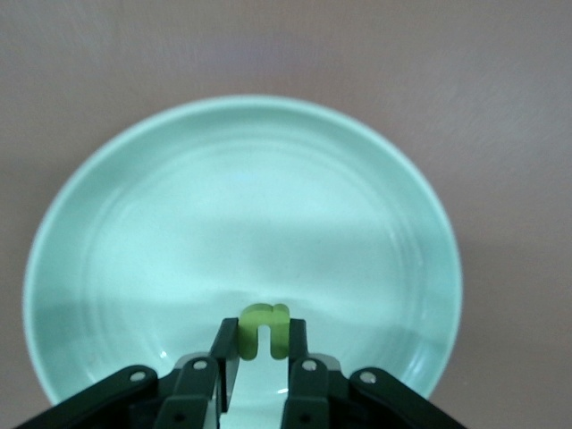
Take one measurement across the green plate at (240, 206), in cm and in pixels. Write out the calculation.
Physical size ≈ 18.4 cm
Edge pixels: (30, 252), (455, 245)
Size in the image = sqrt((455 - 30)^2 + (252 - 245)^2) = 425 px
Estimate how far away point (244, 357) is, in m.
0.156
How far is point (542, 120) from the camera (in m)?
0.182
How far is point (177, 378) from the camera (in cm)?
11.6
